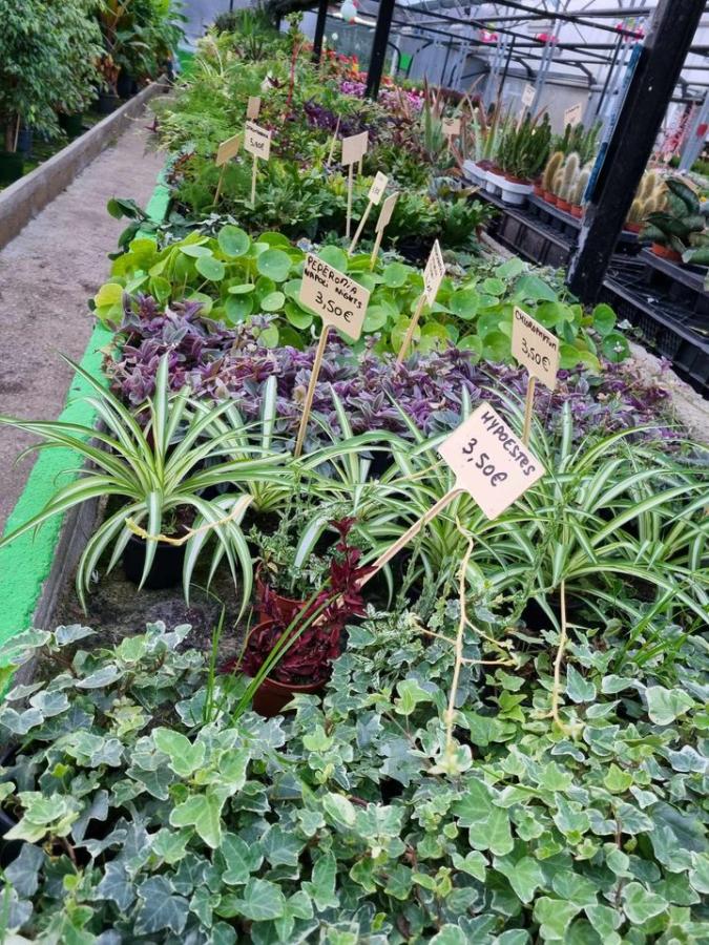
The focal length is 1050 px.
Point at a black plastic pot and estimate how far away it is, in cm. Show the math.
Location: (160, 564)
Endpoints: (123, 557), (181, 570)
Size in the image = sqrt((181 - 123)^2 + (570 - 557)^2) = 59 px
Actual size ≈ 7.7 cm
Distance from the camera = focal length * actual size / size in the image = 1050 * 7.7 / 59 = 137.0 cm
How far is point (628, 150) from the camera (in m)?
1.907
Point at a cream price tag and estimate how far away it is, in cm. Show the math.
Location: (491, 461)
Endpoints: (465, 420), (515, 501)
Size in the image = sqrt((515 - 465)^2 + (501 - 420)^2) = 95 px
Actual size ≈ 10.0 cm
Distance from the camera = focal length * actual size / size in the image = 1050 * 10.0 / 95 = 110.5 cm
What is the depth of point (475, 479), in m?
1.113
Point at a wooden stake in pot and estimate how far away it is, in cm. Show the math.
Location: (332, 312)
Endpoints: (296, 457), (336, 270)
Size in the image = sqrt((336 - 296)^2 + (457 - 270)^2) = 191 px
Actual size ≈ 25.6 cm
Distance from the camera = focal length * actual size / size in the image = 1050 * 25.6 / 191 = 140.7 cm
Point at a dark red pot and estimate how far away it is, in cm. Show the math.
Location: (278, 695)
Endpoints: (253, 704), (322, 683)
Size in the image = sqrt((322 - 253)^2 + (704 - 683)^2) = 72 px
Actual size ≈ 8.3 cm
Distance from the camera = focal length * actual size / size in the image = 1050 * 8.3 / 72 = 121.0 cm
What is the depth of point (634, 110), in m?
1.864
